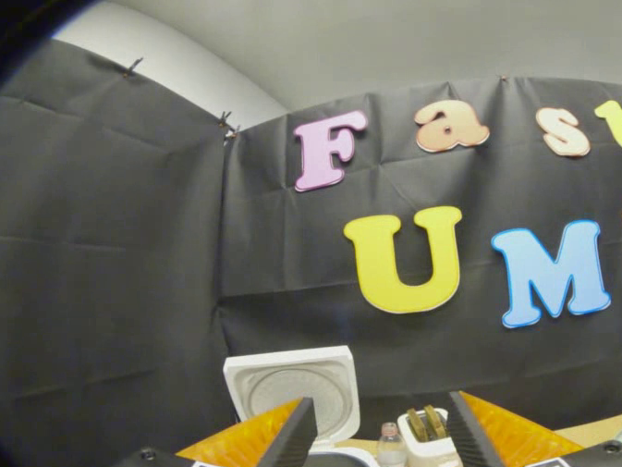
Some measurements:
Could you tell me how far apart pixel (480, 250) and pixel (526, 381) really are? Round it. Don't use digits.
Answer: forty-six centimetres
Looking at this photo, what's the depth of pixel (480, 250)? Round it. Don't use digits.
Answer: seventy-two centimetres
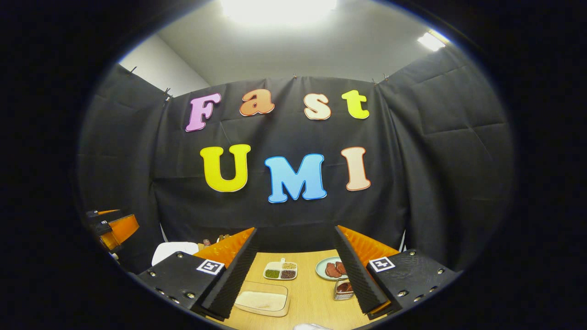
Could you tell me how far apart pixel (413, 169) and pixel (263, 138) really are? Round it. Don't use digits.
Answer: ninety-seven centimetres
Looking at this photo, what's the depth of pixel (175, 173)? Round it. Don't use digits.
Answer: seventy-five centimetres
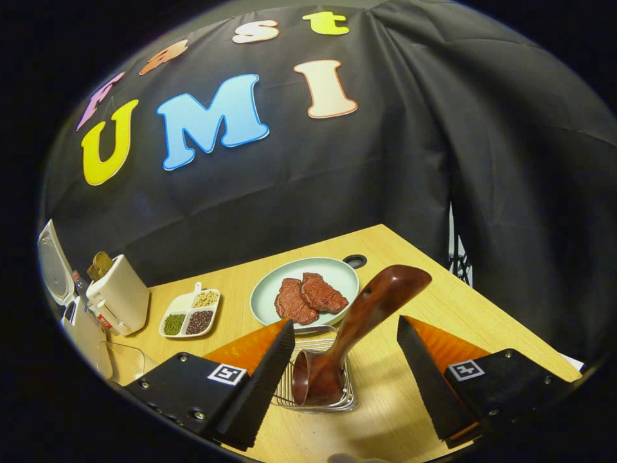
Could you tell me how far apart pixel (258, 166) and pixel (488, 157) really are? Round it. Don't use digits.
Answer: sixty-eight centimetres
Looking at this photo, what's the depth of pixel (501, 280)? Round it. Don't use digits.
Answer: forty-two centimetres
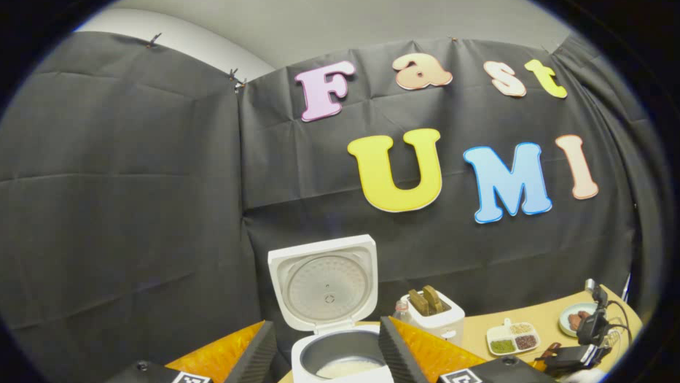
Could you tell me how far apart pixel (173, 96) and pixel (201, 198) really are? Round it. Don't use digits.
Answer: fifty-two centimetres
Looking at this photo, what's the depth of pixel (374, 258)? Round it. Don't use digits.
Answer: fifty-two centimetres
